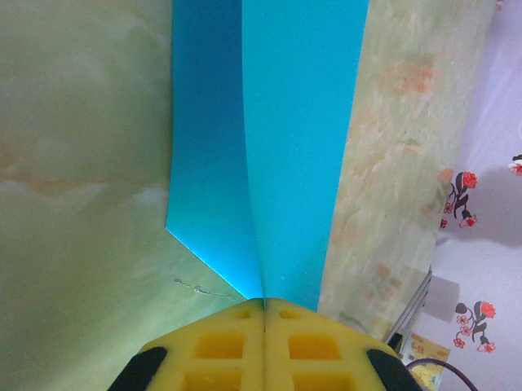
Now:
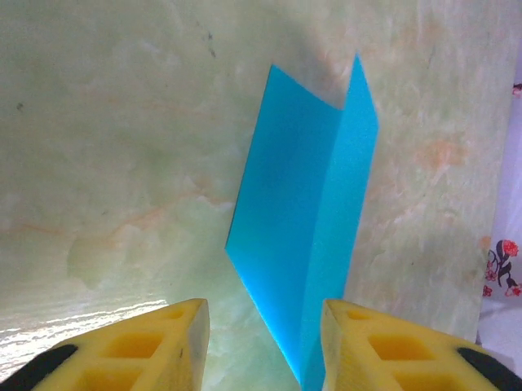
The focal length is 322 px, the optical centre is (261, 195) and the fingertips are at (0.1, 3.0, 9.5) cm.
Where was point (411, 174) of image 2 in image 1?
[395, 106]
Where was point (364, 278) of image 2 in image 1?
[334, 248]
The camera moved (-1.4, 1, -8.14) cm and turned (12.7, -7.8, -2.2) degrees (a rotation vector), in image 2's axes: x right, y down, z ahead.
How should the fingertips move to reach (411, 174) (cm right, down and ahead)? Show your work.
Same point in image 1: (395, 106)
Lens distortion: small
With the camera's turn undone = (395, 106) rotated by (-12.7, 7.8, 2.2) degrees = (446, 182)
Shift in x = 446 - 411 = 35 px
Pixels from centre = 446 - 261 = 185 px
Depth = (focal length * move right - pixels from centre * move ahead) / shift = (322 * (-1.4) - 185 * (-8.14)) / 35 = (-450.8 - (-1505.9)) / 35 = 1055.1 / 35 = 30.1 cm
Right of the camera: about 14.2 cm
Down from the camera: about -2.0 cm
Offset = (right, down, depth) - fingertips = (14.2, -2.0, 30.1) - (0.1, 3.0, 9.5) = (14.1, -5.0, 20.6) cm
Between the fingers? no
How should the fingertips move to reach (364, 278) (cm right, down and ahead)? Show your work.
Same point in image 1: (334, 248)
Lens distortion: small
With the camera's turn undone = (334, 248) rotated by (-12.7, 7.8, 2.2) degrees = (385, 334)
Shift in y = 334 - 278 = 56 px
Pixels from centre = 334 - 195 = 139 px
Depth = (focal length * move down - pixels from centre * move ahead) / shift = (322 * 1 - 139 * (-8.14)) / 56 = (322 - (-1131.46)) / 56 = 1453.46 / 56 = 26.0 cm
Right of the camera = (x - centre x) * depth / focal length = (364 - 261) * 26.0 / 322 = 8.3 cm
Down from the camera = (y - centre y) * depth / focal length = (278 - 195) * 26.0 / 322 = 6.7 cm
Offset = (right, down, depth) - fingertips = (8.3, 6.7, 26.0) - (0.1, 3.0, 9.5) = (8.2, 3.7, 16.5) cm
Between the fingers? no
